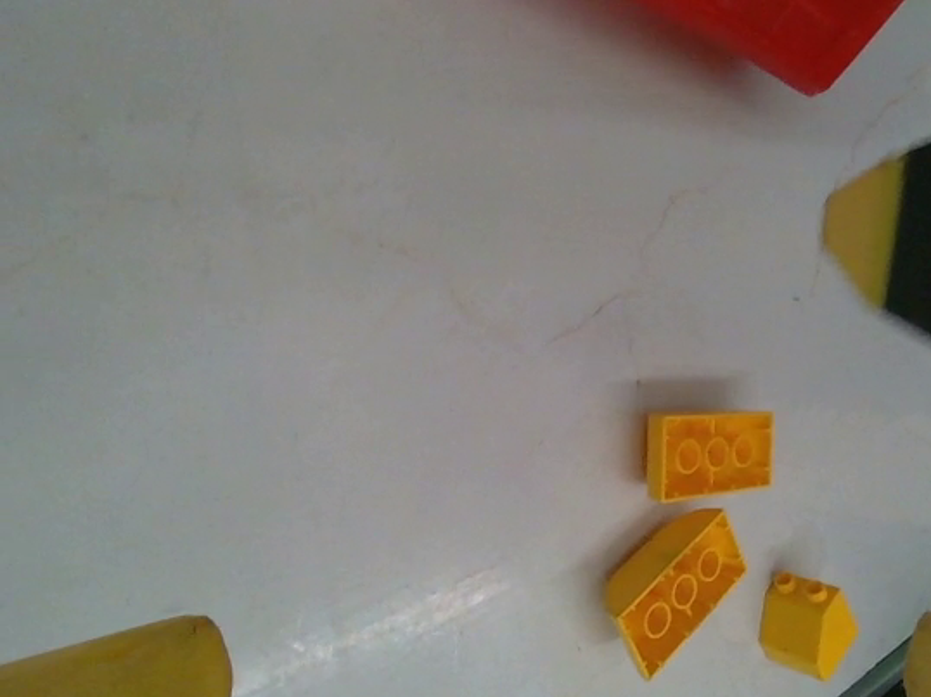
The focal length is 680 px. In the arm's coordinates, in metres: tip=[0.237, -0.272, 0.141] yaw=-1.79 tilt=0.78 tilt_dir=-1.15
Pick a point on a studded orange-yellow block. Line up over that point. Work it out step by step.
Studded orange-yellow block: pixel (663, 592)
Spot straight below the gripper: (294, 519)
Offset right in the image ≈ 0.127 m
Offset up in the image ≈ -0.041 m
Image right, in the arm's axes = (cos(yaw), sin(yaw)) = (cos(-1.79), sin(-1.79)) = (-0.217, -0.976)
Image up, in the arm's axes = (-sin(yaw), cos(yaw)) = (0.976, -0.217)
Move = offset right × image right + offset up × image up = 0.127 × (-0.217, -0.976) + (-0.041) × (0.976, -0.217) = (-0.068, -0.115) m
New position = tip + move = (0.237, -0.272) + (-0.068, -0.115) = (0.169, -0.387) m
Length of the move = √((-0.068)² + (-0.115)²) = 0.134 m
Lined up before the move (within 0.02 m)? 0.134 ≥ 0.02, so no
